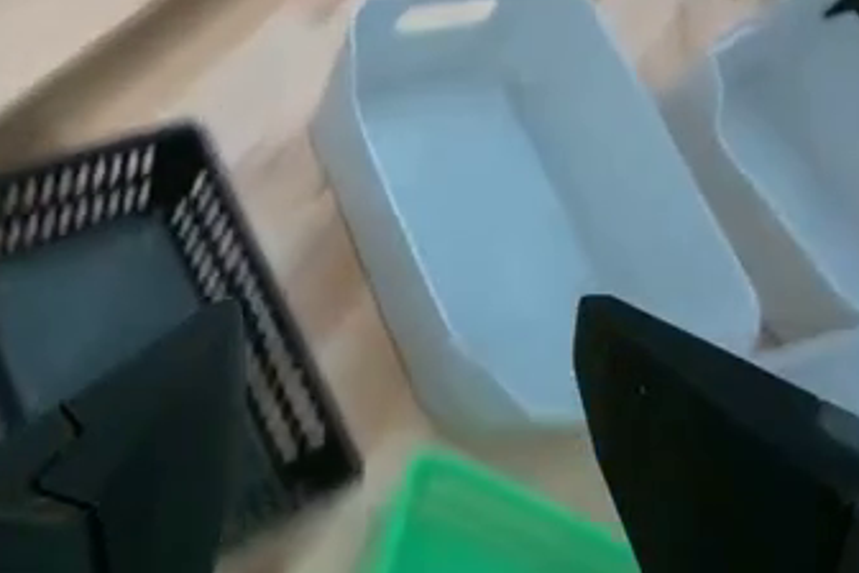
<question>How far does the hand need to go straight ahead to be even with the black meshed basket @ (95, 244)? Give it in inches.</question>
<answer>approx. 8.9 in</answer>
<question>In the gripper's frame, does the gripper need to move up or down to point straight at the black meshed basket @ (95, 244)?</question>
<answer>down</answer>
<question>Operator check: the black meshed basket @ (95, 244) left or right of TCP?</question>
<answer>left</answer>
